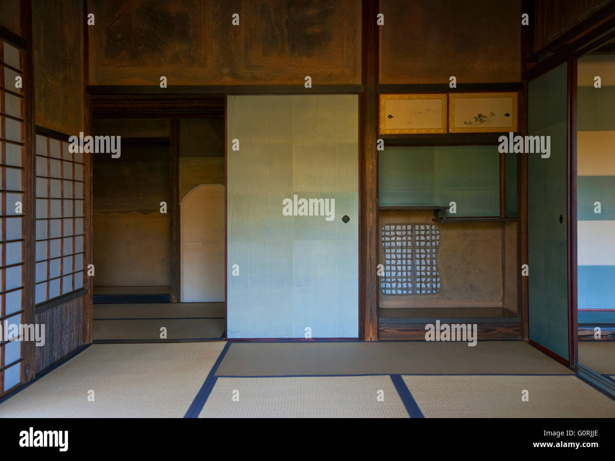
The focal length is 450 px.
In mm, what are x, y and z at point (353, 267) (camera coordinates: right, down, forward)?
(430, 343, 4194)

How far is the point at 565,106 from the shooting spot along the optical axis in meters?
3.46

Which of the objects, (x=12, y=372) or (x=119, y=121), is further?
(x=119, y=121)

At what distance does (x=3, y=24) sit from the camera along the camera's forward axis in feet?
9.65

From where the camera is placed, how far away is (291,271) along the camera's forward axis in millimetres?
4204

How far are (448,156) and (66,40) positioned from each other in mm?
3694

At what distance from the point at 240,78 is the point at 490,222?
9.49 feet

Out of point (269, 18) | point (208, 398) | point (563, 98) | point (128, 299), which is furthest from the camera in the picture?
point (128, 299)

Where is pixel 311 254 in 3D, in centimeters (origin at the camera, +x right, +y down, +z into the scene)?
(4, 22, 421)

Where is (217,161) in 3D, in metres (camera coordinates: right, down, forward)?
(-1.19, -0.91, 5.97)

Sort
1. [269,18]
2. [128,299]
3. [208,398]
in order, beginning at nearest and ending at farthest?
[208,398] < [269,18] < [128,299]

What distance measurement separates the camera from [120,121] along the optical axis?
5971mm

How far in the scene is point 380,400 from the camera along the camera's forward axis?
9.18 ft

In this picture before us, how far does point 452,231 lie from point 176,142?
144 inches

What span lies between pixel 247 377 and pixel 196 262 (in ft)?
9.92

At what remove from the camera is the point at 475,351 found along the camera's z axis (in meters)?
3.84

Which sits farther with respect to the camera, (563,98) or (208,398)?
(563,98)

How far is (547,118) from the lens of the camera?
3749 mm

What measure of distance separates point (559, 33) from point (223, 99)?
292cm

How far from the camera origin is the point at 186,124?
596 centimetres

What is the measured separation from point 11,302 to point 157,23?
2.69 m

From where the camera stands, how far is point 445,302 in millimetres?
4770

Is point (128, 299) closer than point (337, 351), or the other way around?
point (337, 351)
